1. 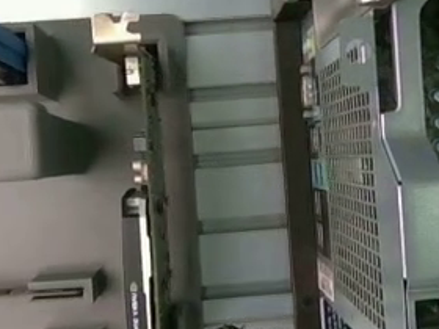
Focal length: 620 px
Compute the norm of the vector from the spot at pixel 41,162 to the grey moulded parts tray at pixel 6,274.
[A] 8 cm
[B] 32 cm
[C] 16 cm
[C]
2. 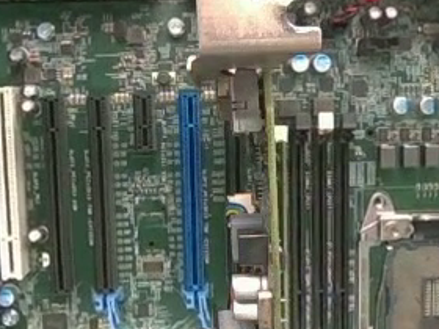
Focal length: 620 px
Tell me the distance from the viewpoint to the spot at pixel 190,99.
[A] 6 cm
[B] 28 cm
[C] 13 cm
[B]
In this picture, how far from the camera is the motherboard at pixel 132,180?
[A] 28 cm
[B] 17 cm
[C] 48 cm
[A]
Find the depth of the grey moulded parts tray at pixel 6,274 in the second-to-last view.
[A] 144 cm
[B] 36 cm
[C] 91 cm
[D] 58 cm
[B]
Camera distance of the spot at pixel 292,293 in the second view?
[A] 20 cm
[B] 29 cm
[B]
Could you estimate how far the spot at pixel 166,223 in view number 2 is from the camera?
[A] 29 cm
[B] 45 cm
[A]
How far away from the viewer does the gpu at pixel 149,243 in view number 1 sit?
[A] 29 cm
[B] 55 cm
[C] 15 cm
[A]
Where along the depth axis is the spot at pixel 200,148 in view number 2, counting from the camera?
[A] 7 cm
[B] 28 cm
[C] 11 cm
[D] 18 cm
[B]
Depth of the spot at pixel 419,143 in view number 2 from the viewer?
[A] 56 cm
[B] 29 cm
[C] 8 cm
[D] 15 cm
[B]
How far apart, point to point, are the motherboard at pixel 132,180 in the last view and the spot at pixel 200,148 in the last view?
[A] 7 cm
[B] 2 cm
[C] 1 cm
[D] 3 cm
[D]
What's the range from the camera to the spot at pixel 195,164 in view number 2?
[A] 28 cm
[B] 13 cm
[A]
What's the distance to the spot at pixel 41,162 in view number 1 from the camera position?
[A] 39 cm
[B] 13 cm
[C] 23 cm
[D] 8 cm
[C]
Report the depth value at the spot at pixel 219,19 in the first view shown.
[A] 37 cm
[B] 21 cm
[A]
